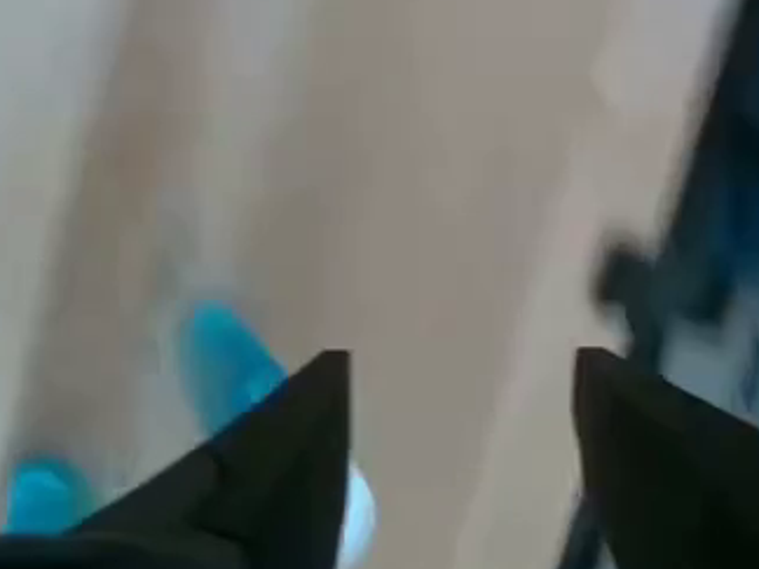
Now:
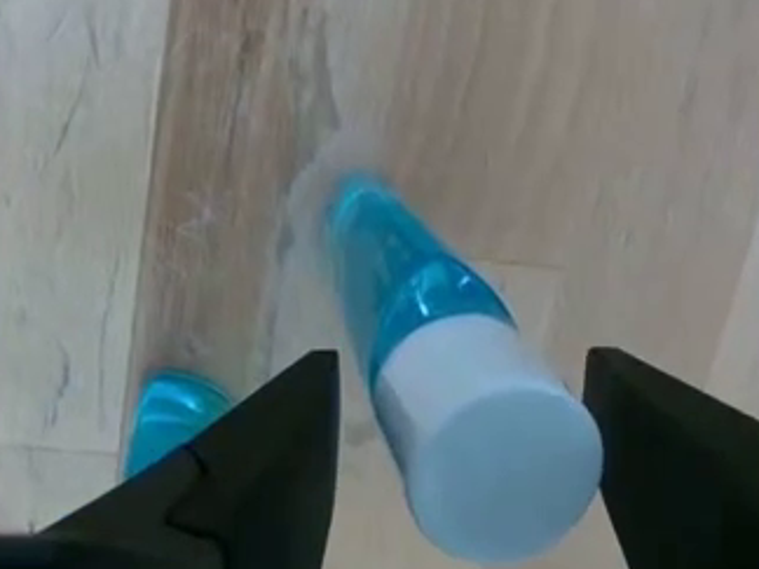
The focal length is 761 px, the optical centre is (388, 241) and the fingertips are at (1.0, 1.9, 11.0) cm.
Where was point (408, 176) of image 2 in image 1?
[251, 306]
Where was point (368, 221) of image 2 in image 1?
[219, 343]
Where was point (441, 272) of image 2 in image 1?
[270, 383]
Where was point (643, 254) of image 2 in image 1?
[430, 368]
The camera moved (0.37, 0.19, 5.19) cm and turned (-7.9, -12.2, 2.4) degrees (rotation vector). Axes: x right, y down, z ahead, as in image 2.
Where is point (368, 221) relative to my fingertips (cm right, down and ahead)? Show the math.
Match in image 1: (219, 343)
Lens distortion: small
With the camera's turn undone = (219, 343) rotated by (7.9, 12.2, -2.4) degrees = (387, 239)
Parallax in x = 387 − 368 = 19 px
Pixels from centre = 387 − 388 = -1 px
Depth = (focal length × move right − pixels from centre × move ahead) / parallax = (761 × 0.37 − (-1) × 5.19) / 19 = (281.57 − (-5.19)) / 19 = 286.76 / 19 = 15.1 cm
Right of the camera = (x − centre x) × depth / focal length = (368 − 388) × 15.1 / 761 = -0.4 cm
Down from the camera = (y − centre y) × depth / focal length = (221 − 241) × 15.1 / 761 = -0.4 cm
From the fingertips = (right, down, depth) − fingertips = (-0.4, -0.4, 15.1) − (1.0, 1.9, 11.0) = (-1.4, -2.3, 4.1) cm
Would the fingertips close on that exact spot? no
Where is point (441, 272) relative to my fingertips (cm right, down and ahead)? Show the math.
Match in image 1: (270, 383)
Lens distortion: small
With the camera's turn undone = (270, 383) rotated by (7.9, 12.2, -2.4) degrees = (438, 277)
Parallax in y = 277 − 272 = 5 px, too small to triangulate
Estimated depth ≈ 11.2 cm
Right of the camera = (x − centre x) × depth / focal length = (441 − 388) × 11.2 / 761 = 0.8 cm
Down from the camera = (y − centre y) × depth / focal length = (272 − 241) × 11.2 / 761 = 0.5 cm
From the fingertips = (right, down, depth) − fingertips = (0.8, 0.5, 11.2) − (1.0, 1.9, 11.0) = (-0.2, -1.4, 0.2) cm
Would the fingertips close on that exact spot? maybe
